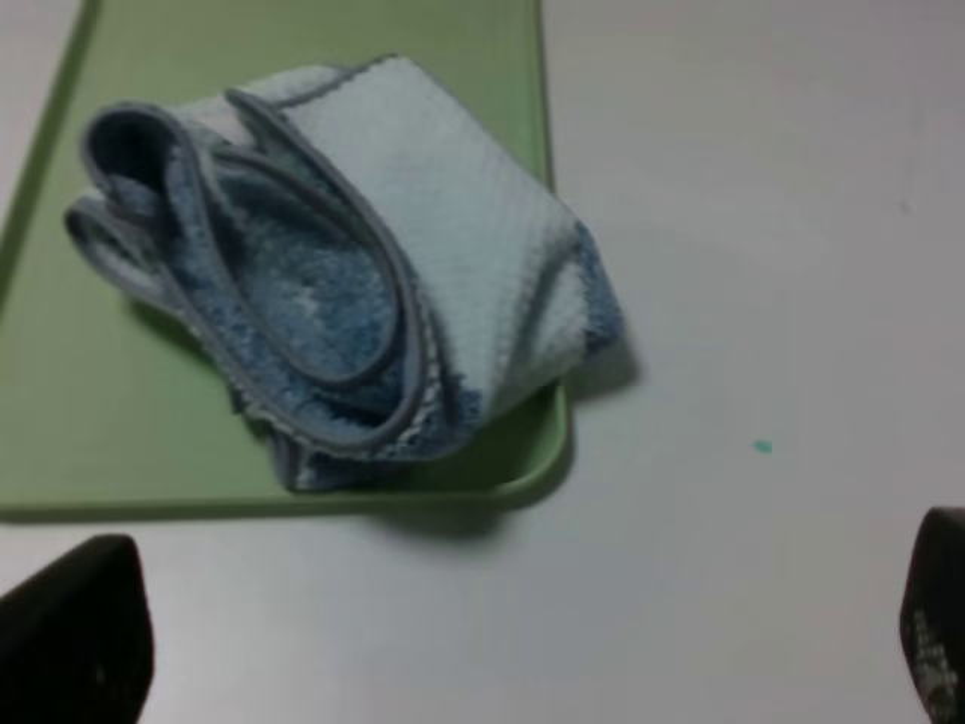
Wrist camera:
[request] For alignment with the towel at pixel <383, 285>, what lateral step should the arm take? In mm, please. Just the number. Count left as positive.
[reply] 43
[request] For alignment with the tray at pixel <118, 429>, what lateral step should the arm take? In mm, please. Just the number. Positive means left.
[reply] 162
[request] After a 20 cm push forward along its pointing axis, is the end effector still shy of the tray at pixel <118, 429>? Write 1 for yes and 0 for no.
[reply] 1
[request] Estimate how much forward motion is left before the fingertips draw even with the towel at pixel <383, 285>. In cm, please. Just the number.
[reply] 22.9
